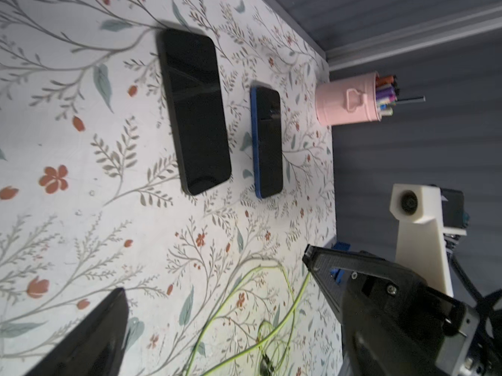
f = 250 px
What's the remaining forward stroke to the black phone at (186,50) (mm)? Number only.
199
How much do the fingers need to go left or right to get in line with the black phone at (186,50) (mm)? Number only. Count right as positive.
-44
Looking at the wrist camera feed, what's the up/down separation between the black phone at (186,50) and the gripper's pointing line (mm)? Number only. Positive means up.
64
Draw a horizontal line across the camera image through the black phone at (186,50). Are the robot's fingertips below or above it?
below
